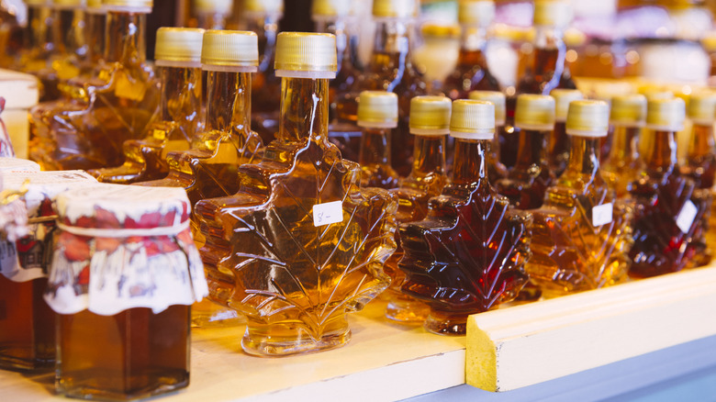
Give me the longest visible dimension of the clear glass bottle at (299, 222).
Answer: 17.2 cm
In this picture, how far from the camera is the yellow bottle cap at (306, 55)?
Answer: 64.4 cm
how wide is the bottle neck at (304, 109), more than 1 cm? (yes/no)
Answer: yes
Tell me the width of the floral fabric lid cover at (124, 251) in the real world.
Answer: 6.7 cm
